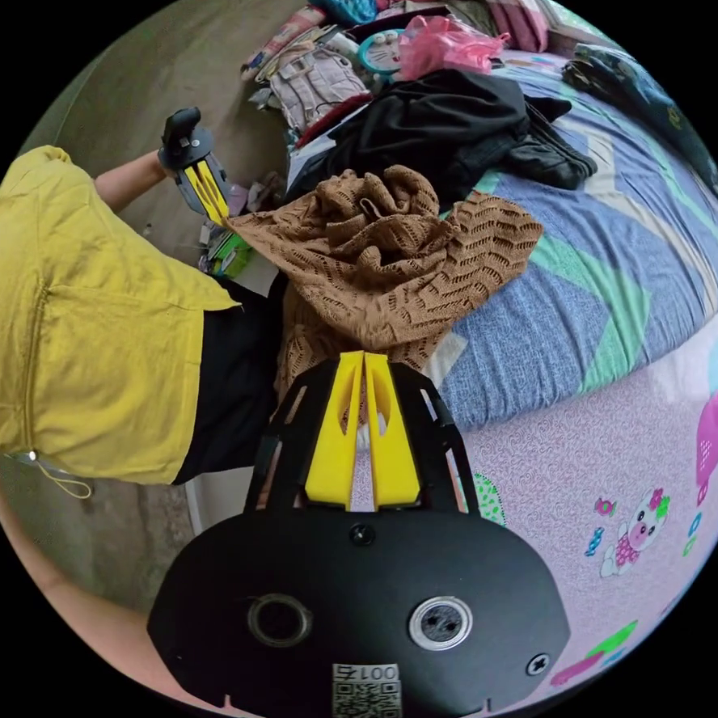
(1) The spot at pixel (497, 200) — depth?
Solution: About 0.181m.
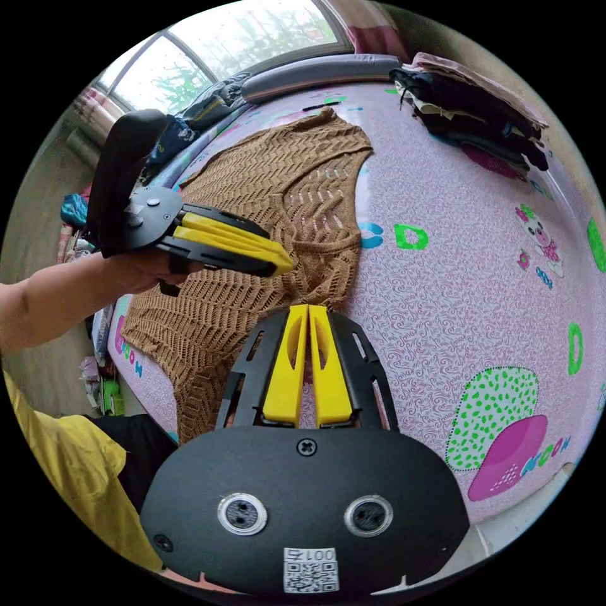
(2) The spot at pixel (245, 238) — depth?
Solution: About 0.132m.
